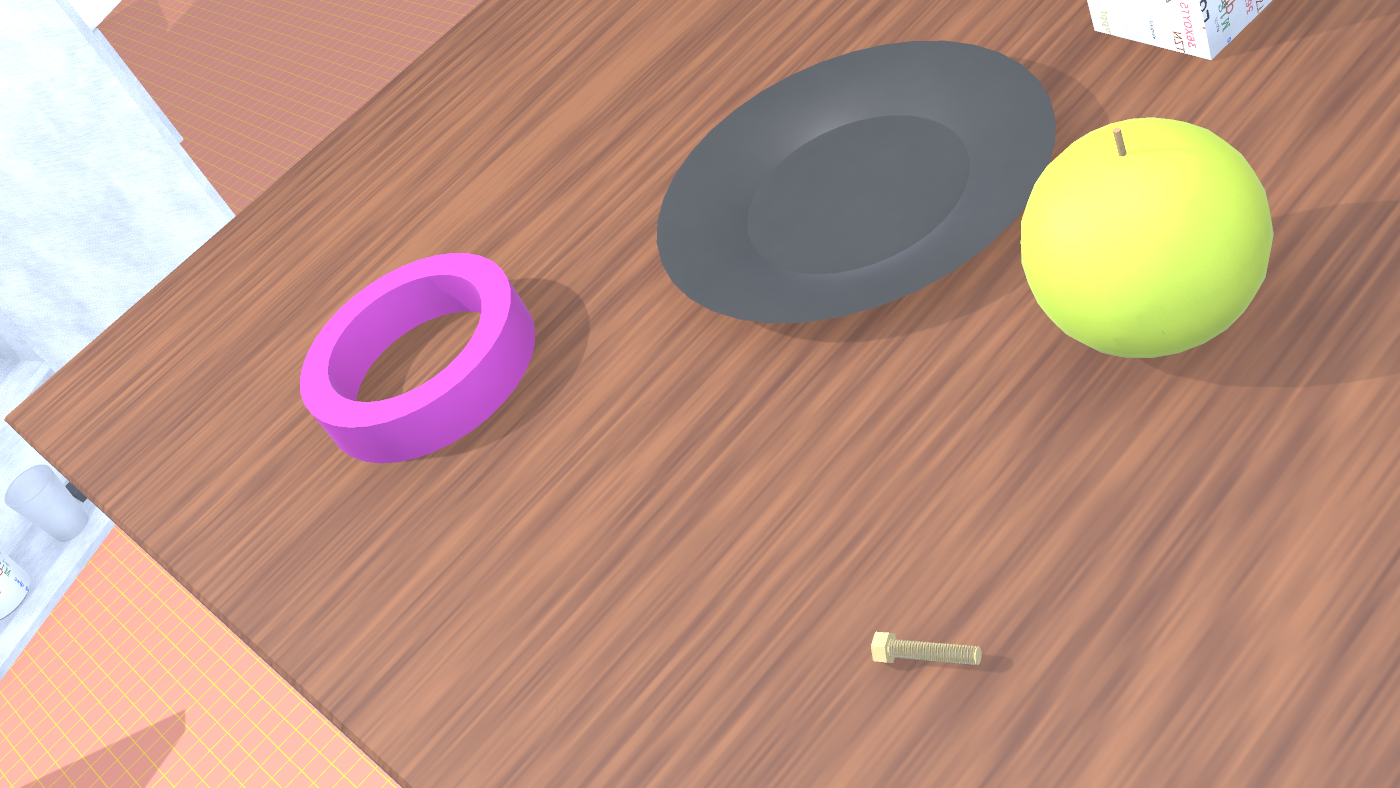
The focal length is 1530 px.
Need depth of the plate at column 855, row 181 from the camera. No need to be exact.
approximately 66 cm
Need depth of pixel column 301, row 302 from the camera. No need to be exact.
approximately 77 cm
Need depth of pixel column 279, row 141 from the camera. No need to be exact.
approximately 280 cm
Need depth of the bolt at column 921, row 650 from the camera. No need to be exact.
approximately 48 cm
Need depth of pixel column 133, row 537 from the camera. No need to be exact.
approximately 69 cm
Need depth of pixel column 615, row 104 from the camera. No need to be exact.
approximately 78 cm
